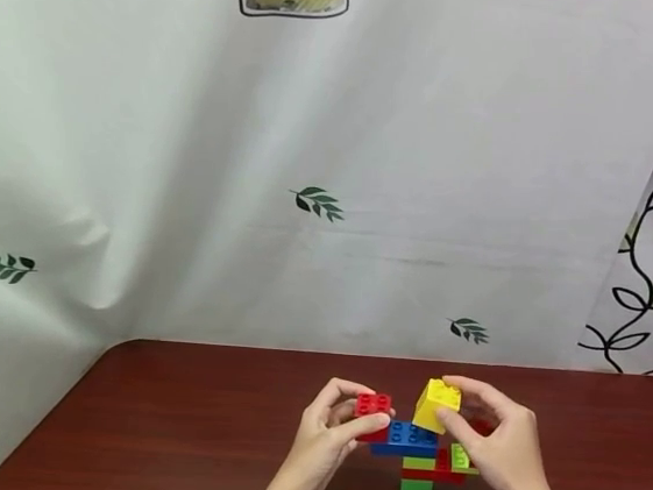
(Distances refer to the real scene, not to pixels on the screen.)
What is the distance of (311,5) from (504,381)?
0.552m

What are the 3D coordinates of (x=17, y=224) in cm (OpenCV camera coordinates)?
(-31.9, -2.1, 60.7)

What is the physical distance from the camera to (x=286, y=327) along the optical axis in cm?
74.3

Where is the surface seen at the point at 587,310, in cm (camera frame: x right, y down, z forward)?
(33.3, 9.1, 64.6)

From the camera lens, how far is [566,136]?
542 millimetres

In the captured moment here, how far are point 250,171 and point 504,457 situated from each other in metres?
0.425

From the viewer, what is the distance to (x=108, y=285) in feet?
2.344

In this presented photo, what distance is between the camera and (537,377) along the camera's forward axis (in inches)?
27.95

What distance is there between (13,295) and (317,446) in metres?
0.374

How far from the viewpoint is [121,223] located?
677mm

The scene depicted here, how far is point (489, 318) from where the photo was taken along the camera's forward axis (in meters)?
0.689

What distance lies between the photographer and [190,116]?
0.599 metres

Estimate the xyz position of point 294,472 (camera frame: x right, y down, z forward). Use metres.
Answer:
(-0.027, 0.211, 0.437)

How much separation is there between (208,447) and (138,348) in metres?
0.262

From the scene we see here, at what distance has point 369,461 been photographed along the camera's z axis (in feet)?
1.866

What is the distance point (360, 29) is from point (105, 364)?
1.953 feet

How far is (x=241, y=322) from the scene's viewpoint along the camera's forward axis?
75.3cm
